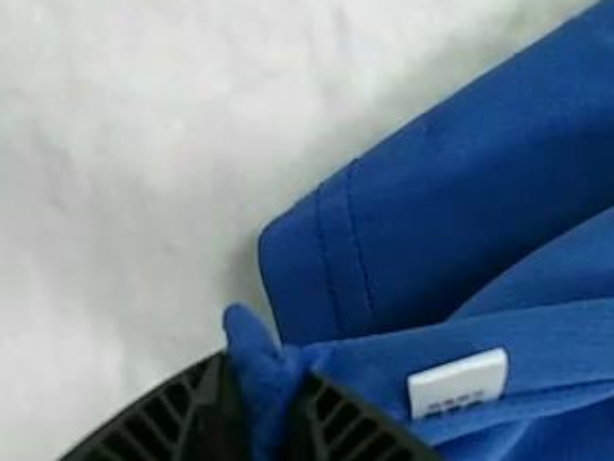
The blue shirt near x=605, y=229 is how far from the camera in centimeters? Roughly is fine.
about 15 cm
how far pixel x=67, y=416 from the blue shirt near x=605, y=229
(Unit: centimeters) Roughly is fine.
about 12 cm
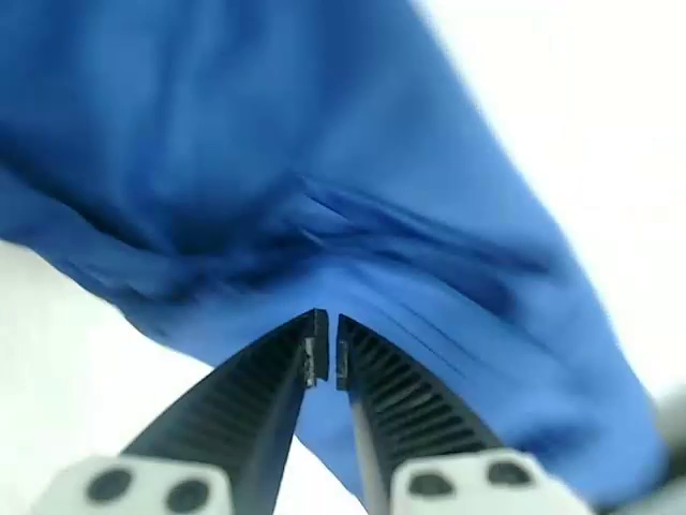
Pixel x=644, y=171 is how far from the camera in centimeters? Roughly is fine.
about 15 cm
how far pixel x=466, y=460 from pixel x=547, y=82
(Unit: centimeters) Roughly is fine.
about 11 cm
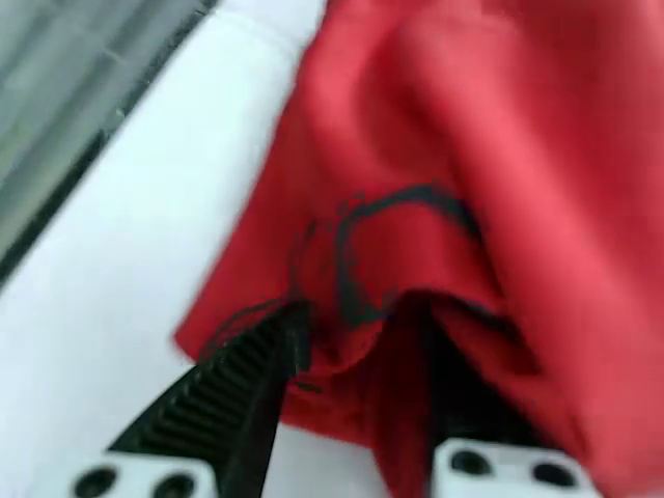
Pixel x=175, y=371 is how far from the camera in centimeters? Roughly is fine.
about 18 cm
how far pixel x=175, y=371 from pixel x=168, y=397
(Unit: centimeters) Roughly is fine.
about 9 cm
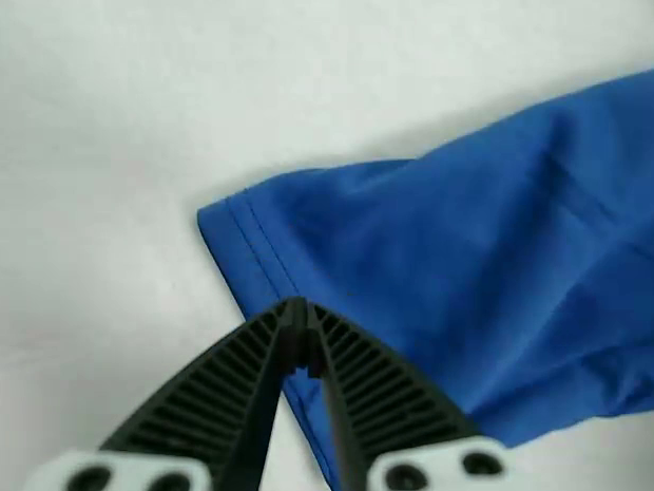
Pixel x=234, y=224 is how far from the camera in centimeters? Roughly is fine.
about 18 cm
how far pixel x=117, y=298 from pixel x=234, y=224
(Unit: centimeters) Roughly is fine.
about 6 cm
